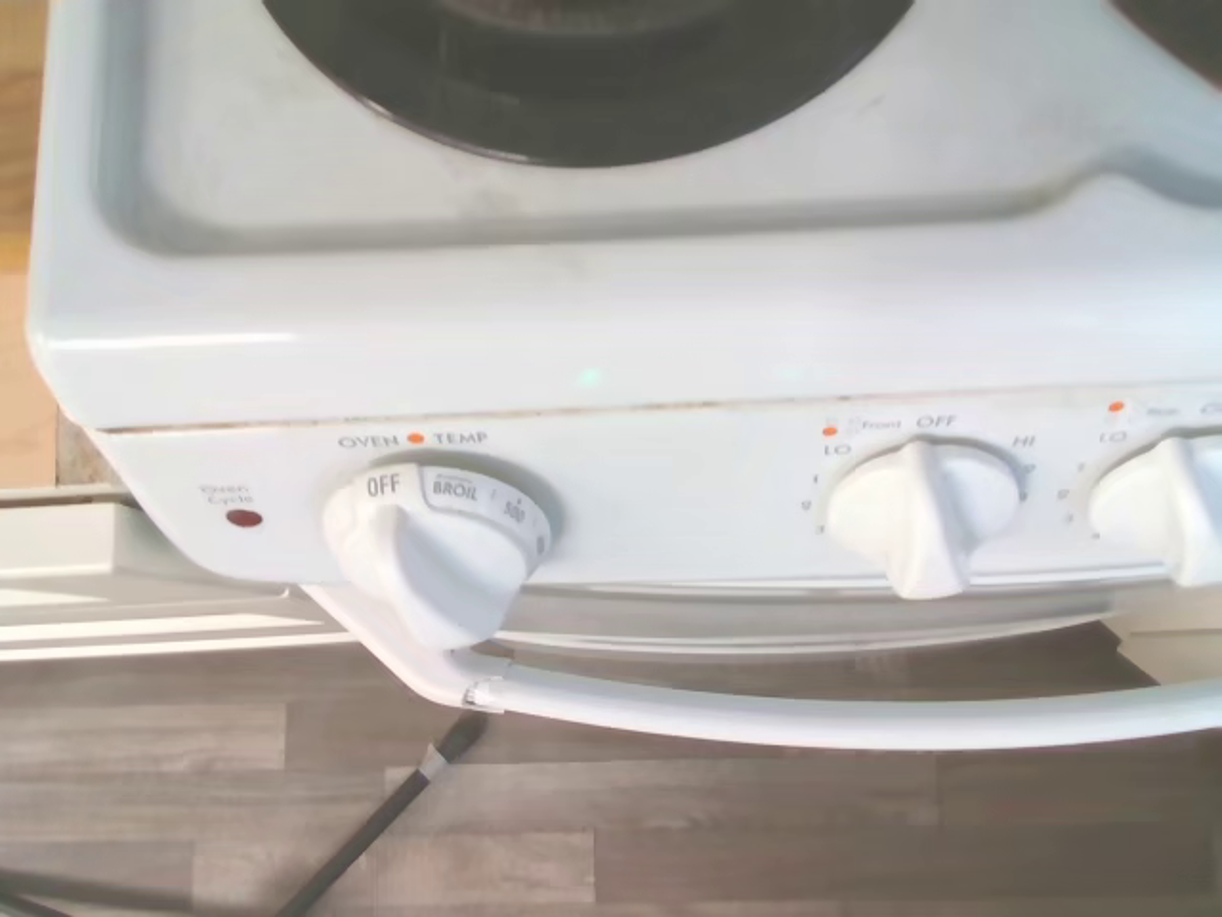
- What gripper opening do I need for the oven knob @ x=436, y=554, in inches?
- Around 2.1 in
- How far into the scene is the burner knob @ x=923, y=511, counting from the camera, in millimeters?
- Around 286 mm
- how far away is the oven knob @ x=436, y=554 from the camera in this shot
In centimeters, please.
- Around 29.5 cm
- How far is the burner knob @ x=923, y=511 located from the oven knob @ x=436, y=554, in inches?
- Around 4.9 in
